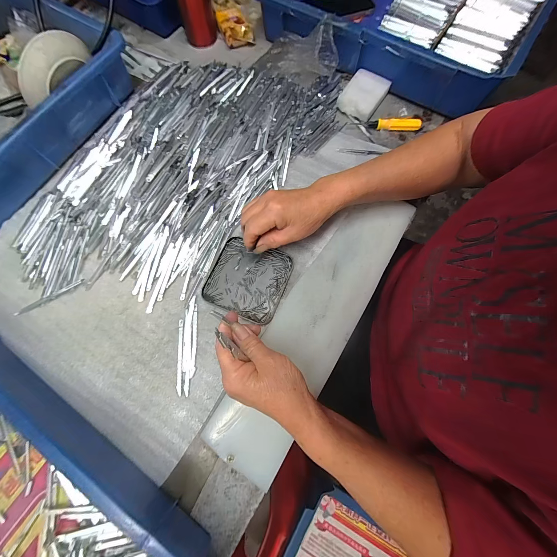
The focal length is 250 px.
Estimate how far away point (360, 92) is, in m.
0.402
